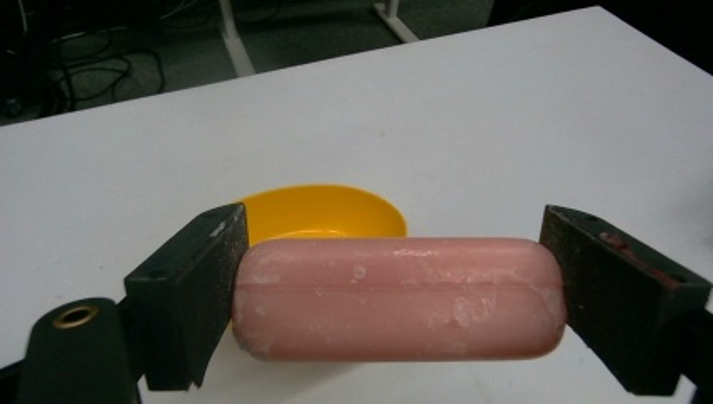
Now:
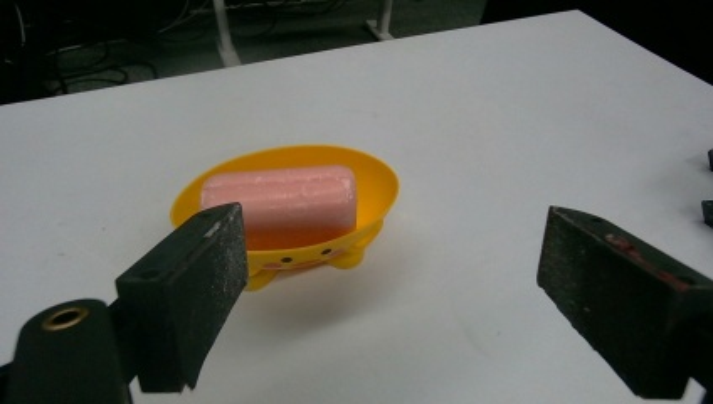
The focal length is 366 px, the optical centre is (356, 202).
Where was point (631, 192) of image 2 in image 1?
[652, 219]
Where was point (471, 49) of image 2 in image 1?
[484, 54]
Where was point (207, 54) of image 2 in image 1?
[211, 41]
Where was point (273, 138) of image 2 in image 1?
[276, 162]
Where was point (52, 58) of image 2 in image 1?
[55, 46]
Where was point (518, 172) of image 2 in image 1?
[533, 197]
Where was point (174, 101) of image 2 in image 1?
[173, 120]
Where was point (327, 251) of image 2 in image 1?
hidden
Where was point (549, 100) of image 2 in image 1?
[566, 112]
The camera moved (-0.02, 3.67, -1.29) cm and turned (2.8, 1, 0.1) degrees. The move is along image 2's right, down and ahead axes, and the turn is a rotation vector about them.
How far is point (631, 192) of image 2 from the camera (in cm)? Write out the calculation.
Same point in image 1: (652, 219)
Lens distortion: small
With the camera's turn undone = (652, 219) rotated by (-2.8, -1, -0.1) degrees = (643, 236)
Shift in y = 236 - 192 = 44 px
Pixels from centre = 236 - 202 = 34 px
Depth = (focal length * move down - pixels from centre * move ahead) / shift = (366 * 3.67 - 34 * (-1.29)) / 44 = (1343.22 - (-43.86)) / 44 = 1387.08 / 44 = 31.5 cm
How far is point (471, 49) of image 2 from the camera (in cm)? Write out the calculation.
Same point in image 1: (484, 54)
Lens distortion: small
With the camera's turn undone = (484, 54) rotated by (-2.8, -1, -0.1) degrees = (474, 75)
Shift in y = 75 - 49 = 26 px
Pixels from centre = 75 - 202 = -127 px
Depth = (focal length * move down - pixels from centre * move ahead) / shift = (366 * 3.67 - (-127) * (-1.29)) / 26 = (1343.22 - 163.83) / 26 = 1179.39 / 26 = 45.4 cm
